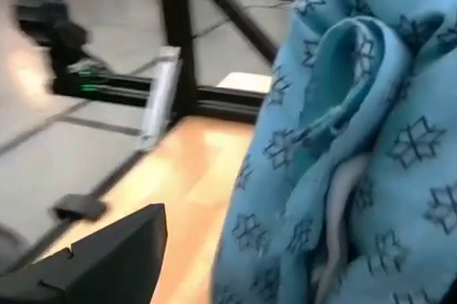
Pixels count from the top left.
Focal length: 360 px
Say whether the arm needs to shift left or right to align with the cloth seen at [392, 143].
Right.
